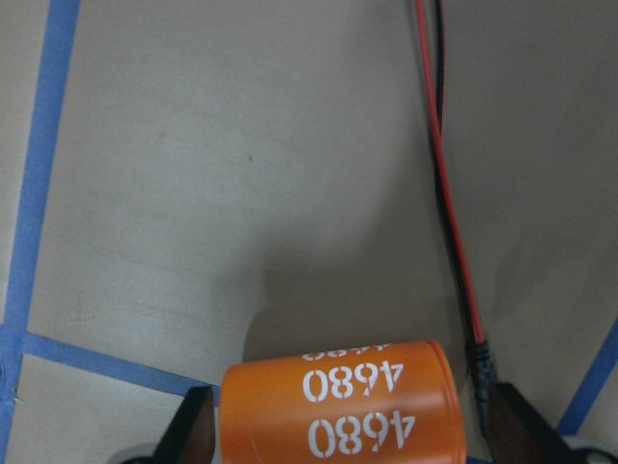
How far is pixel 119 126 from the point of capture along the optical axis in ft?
0.537

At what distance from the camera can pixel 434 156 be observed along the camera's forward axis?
167 millimetres

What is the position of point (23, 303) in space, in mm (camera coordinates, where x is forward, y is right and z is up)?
(182, -117, -28)

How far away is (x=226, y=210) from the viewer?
0.564 ft

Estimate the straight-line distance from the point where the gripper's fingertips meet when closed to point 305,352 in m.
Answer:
0.033

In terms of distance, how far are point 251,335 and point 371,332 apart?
1.96 inches

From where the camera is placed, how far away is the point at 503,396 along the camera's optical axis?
0.132m

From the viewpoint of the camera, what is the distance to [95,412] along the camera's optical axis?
196 mm

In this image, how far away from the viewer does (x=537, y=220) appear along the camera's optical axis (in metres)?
0.173

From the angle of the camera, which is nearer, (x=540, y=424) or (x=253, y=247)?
(x=540, y=424)

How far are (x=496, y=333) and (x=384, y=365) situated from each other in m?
0.060

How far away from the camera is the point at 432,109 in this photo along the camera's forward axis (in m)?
0.161

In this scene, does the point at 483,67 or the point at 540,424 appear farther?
the point at 483,67

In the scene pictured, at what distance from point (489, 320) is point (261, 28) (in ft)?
0.469

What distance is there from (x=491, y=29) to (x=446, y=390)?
0.124 m

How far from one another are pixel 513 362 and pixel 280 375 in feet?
0.333

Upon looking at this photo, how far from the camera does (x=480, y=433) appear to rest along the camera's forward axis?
0.198 m

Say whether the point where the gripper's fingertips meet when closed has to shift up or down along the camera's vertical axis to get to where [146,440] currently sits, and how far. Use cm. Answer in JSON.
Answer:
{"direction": "down", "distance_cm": 3.5}

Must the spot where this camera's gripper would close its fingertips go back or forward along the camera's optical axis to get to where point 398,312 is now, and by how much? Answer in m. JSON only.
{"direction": "forward", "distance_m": 0.023}

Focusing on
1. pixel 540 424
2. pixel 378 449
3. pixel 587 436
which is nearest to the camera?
pixel 540 424

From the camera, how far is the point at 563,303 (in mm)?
182

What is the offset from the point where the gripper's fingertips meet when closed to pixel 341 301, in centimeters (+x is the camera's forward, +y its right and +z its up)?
(2.2, 0.0, 3.0)

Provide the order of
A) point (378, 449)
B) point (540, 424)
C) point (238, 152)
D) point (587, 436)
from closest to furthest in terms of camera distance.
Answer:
point (540, 424) < point (378, 449) < point (238, 152) < point (587, 436)

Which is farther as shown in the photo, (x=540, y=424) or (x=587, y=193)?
(x=587, y=193)

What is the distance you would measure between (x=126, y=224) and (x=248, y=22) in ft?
0.287

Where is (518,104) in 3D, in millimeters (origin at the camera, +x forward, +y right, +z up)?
(162, 75, 47)

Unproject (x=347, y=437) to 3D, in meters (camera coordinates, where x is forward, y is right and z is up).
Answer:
(0.145, 0.012, -0.066)
